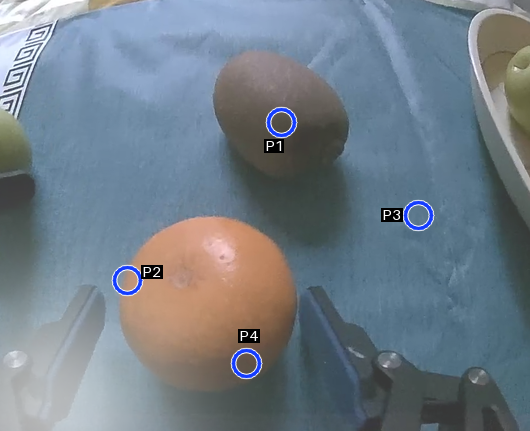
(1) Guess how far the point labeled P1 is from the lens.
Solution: 4.8 inches
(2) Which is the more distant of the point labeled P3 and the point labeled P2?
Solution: the point labeled P3
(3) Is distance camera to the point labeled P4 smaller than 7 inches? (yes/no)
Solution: yes
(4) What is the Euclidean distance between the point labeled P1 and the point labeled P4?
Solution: 3.3 inches
